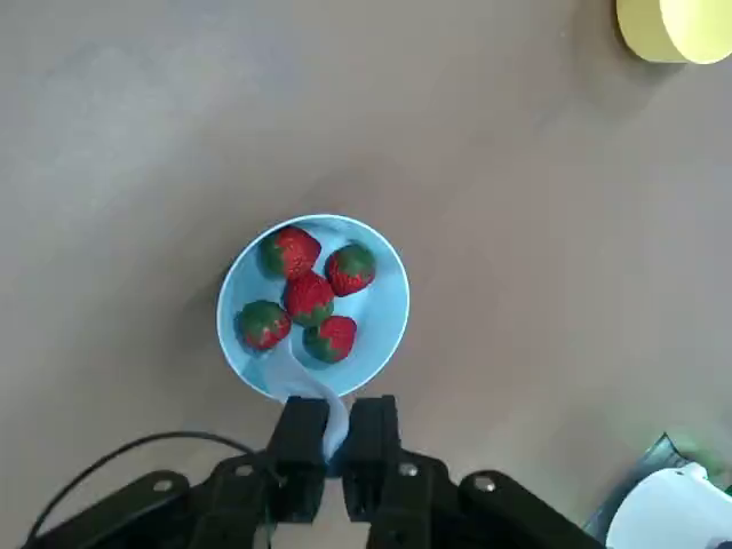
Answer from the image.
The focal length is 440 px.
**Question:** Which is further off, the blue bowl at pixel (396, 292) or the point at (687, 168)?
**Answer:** The point at (687, 168)

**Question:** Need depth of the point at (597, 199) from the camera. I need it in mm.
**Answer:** 395 millimetres

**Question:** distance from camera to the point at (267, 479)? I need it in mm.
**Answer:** 100 millimetres

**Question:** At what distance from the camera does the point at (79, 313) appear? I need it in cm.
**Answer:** 25.9 centimetres

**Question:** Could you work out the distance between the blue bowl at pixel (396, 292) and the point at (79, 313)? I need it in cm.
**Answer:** 19.2 centimetres

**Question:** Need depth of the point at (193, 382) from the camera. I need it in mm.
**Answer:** 295 millimetres

